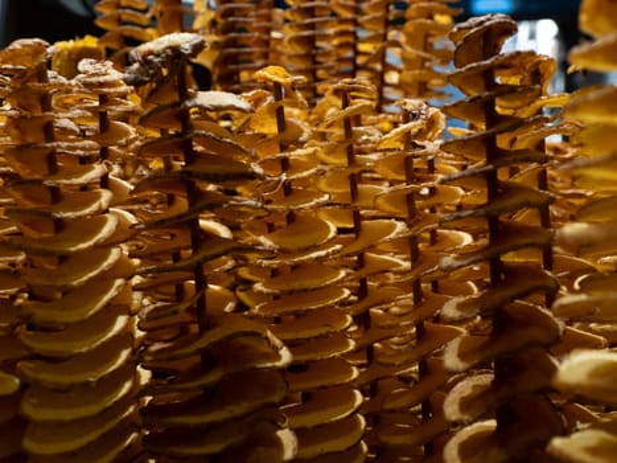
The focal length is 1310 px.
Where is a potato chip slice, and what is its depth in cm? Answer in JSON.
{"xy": [225, 364], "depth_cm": 54.4}
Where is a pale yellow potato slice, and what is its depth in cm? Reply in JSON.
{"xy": [79, 364], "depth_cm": 55.0}
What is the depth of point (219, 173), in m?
0.525
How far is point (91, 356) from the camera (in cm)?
55.3
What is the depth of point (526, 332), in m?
0.512
